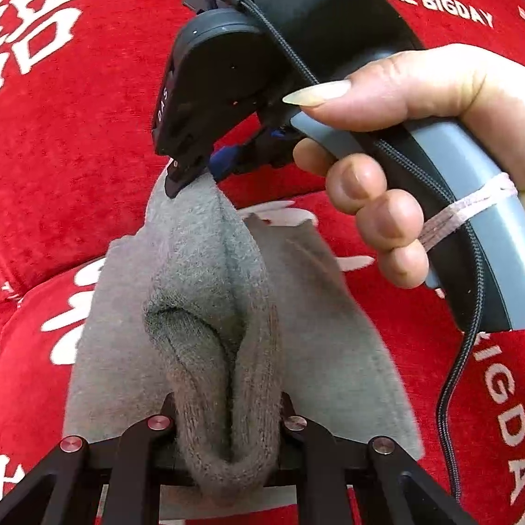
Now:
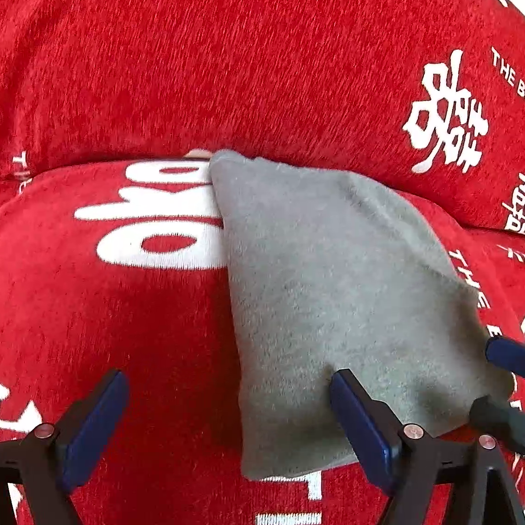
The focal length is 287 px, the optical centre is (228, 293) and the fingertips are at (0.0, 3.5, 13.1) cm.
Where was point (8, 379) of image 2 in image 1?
[9, 451]
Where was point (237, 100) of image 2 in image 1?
[118, 194]
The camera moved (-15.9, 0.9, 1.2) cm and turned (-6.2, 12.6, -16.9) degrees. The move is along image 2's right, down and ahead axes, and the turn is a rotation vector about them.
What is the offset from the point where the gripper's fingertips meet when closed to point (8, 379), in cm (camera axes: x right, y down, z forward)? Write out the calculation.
In image 1: (9, 451)
Lens distortion: too large to triangulate
Depth ≈ 14.6 cm
Right of the camera ≈ -14.9 cm
Down from the camera ≈ 5.8 cm
Offset = (right, down, depth) - fingertips = (-14.9, 5.8, 14.6) - (0.0, 3.5, 13.1) = (-14.9, 2.3, 1.5) cm
Is that point where the fingertips would close? no
